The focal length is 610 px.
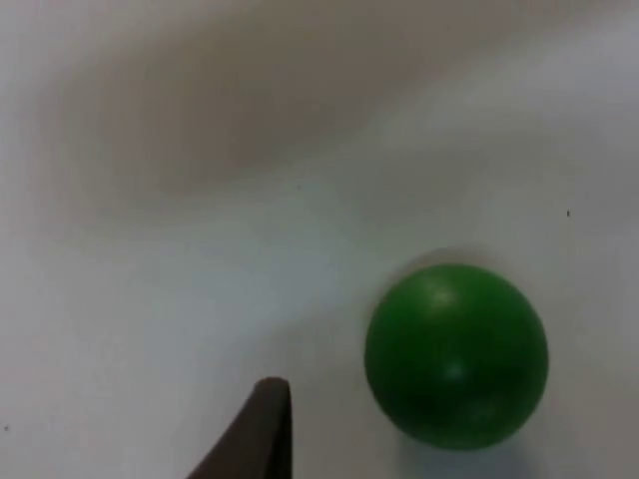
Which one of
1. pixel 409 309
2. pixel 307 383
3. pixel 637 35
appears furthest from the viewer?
pixel 637 35

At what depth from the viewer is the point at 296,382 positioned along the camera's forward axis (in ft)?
0.530

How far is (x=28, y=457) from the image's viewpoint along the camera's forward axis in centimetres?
15.3

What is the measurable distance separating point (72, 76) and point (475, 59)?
0.384 ft

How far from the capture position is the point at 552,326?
0.170 metres

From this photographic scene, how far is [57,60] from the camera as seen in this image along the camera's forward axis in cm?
17.3

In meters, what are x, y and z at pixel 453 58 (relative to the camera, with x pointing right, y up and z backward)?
(0.040, 0.059, -0.183)

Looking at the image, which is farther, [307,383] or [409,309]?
[307,383]

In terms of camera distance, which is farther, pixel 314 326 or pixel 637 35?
pixel 637 35

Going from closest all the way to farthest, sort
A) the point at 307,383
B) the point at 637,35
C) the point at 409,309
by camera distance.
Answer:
the point at 409,309 < the point at 307,383 < the point at 637,35

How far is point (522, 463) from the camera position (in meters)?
0.162

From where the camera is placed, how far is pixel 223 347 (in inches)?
6.36

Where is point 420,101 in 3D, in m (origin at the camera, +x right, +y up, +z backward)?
(0.030, 0.046, -0.180)

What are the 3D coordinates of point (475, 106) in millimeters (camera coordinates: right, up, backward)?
(46, 45, -181)

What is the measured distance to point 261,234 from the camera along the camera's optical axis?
168 millimetres

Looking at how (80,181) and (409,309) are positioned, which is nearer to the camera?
(409,309)

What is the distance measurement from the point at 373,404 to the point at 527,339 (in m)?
0.046

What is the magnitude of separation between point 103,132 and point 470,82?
0.107 metres

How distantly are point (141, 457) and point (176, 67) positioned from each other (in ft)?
0.352

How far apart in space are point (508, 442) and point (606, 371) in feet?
0.112

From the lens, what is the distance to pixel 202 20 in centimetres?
17.9

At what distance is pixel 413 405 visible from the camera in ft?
0.446

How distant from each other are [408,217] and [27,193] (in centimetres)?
10.4
